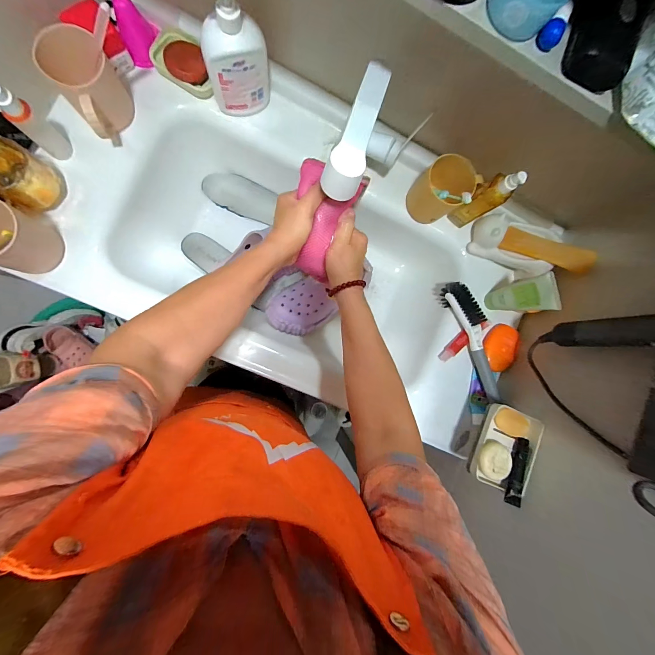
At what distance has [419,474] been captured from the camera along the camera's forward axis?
0.302 meters

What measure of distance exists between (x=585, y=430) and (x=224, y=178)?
77.7 centimetres

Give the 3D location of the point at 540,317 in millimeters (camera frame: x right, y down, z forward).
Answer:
(399, -18, 574)

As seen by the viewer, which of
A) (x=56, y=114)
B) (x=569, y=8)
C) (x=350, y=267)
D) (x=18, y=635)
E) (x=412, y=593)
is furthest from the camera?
(x=56, y=114)

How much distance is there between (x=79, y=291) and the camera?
538 millimetres

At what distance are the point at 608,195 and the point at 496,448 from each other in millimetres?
405

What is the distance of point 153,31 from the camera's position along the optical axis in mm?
517

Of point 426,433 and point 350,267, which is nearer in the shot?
point 350,267

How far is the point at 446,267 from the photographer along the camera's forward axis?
63.5 centimetres

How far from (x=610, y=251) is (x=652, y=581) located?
1.352ft

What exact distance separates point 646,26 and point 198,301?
1.570 ft

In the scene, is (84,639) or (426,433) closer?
(84,639)

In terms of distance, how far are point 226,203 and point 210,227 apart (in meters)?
0.066

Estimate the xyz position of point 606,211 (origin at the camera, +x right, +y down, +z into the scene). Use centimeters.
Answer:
(41.0, -17.1, 44.9)

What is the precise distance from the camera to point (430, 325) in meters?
0.632

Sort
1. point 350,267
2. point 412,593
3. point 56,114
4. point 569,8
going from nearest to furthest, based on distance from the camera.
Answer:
1. point 412,593
2. point 569,8
3. point 350,267
4. point 56,114

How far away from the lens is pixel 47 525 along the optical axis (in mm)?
143

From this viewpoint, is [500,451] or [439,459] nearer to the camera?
[500,451]

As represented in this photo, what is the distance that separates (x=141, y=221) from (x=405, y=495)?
2.050 ft

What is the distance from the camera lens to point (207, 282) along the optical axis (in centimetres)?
34.4

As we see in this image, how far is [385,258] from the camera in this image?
709 mm

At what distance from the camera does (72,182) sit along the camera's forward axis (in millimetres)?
520

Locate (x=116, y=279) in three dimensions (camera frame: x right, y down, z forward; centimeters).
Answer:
(-38.9, -8.9, 56.2)
